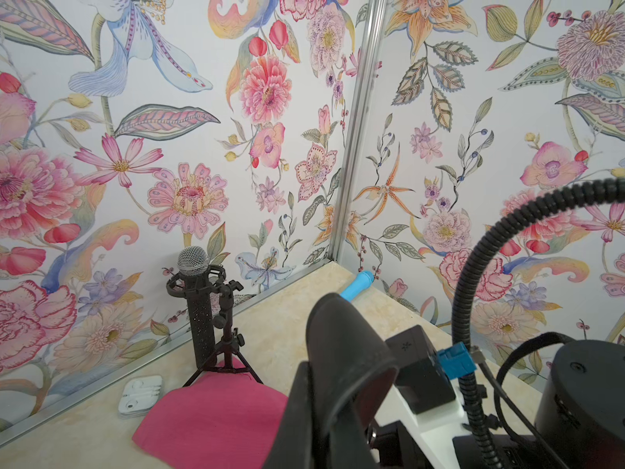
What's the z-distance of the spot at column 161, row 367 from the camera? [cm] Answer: 51.7 cm
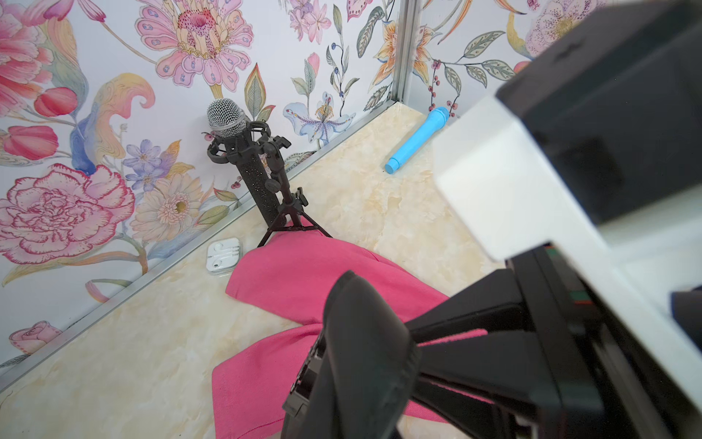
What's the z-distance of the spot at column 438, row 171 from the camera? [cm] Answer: 5.8 cm
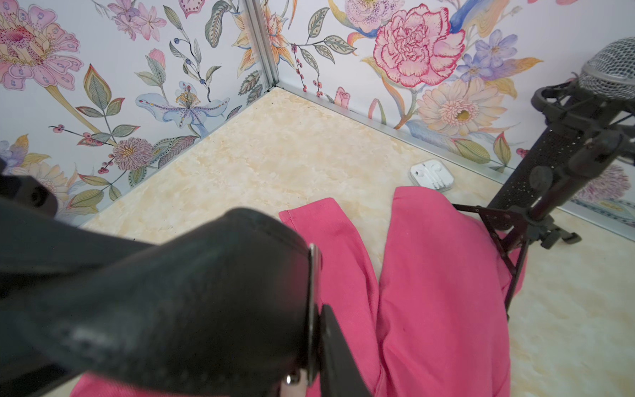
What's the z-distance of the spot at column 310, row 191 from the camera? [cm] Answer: 46.5 cm
